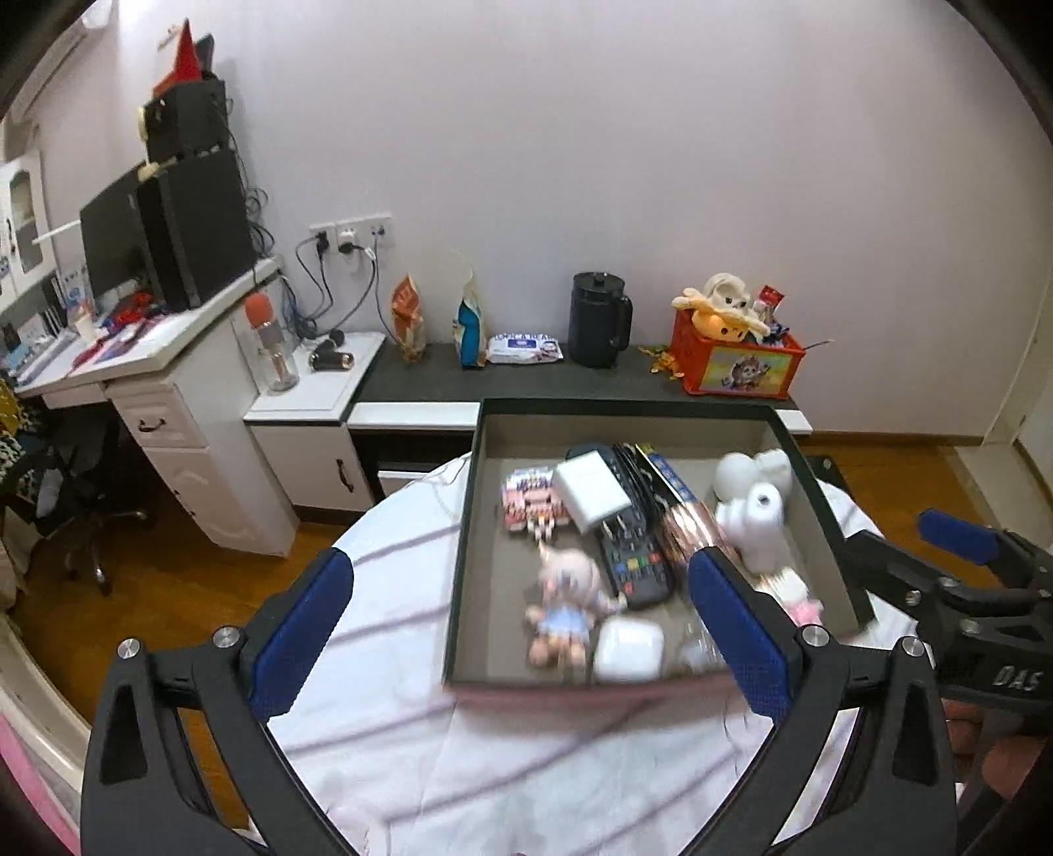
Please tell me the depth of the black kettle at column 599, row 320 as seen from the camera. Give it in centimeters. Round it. That's 94 cm.
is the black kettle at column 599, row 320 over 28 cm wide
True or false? false
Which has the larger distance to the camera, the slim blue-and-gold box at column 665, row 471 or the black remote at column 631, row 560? The farther one is the slim blue-and-gold box.
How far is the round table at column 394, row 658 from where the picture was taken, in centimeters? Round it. The round table at column 394, row 658 sits about 23 cm away.
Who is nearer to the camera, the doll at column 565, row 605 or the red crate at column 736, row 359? The nearer one is the doll.
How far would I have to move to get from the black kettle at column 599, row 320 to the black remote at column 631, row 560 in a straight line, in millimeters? About 770 mm, straight-line.
